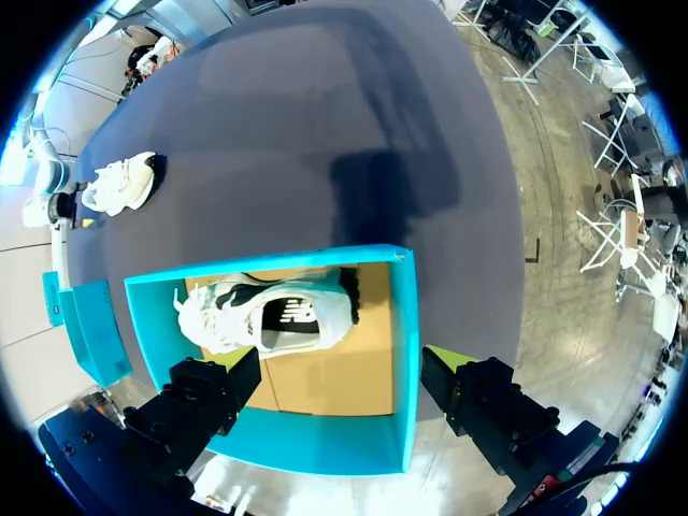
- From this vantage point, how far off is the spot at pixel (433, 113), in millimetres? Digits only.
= 281
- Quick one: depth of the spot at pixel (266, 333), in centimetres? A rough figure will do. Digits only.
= 27
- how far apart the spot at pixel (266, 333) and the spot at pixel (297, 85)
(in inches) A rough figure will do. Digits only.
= 16
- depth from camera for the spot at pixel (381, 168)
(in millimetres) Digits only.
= 301
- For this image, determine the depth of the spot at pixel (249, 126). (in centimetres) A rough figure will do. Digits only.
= 31
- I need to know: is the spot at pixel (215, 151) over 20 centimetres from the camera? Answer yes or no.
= Yes
